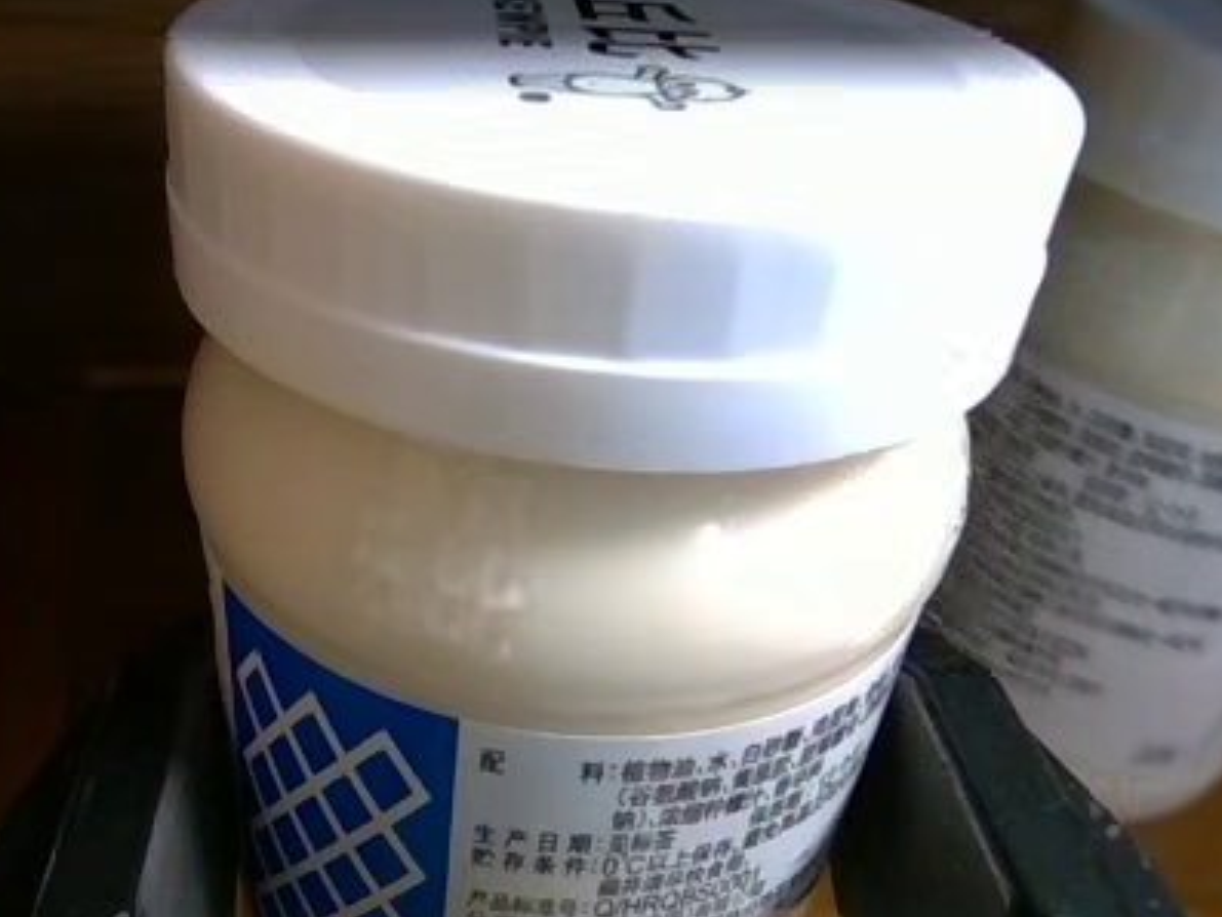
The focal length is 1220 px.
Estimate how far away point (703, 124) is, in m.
0.062
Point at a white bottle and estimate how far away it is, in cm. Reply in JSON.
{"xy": [611, 272], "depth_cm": 5.4}
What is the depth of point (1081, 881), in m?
0.070
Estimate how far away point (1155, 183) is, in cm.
11.0
